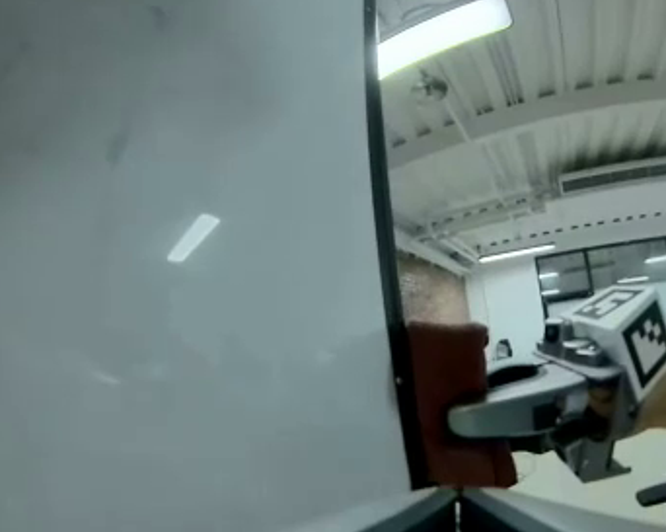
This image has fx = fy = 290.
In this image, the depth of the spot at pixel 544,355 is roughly 19.2 cm.
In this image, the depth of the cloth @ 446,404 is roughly 16.6 cm.
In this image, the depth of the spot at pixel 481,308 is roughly 426.8 cm.
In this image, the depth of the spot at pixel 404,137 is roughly 243.3 cm.
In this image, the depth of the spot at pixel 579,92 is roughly 152.0 cm.
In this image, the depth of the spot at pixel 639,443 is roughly 125.9 cm.
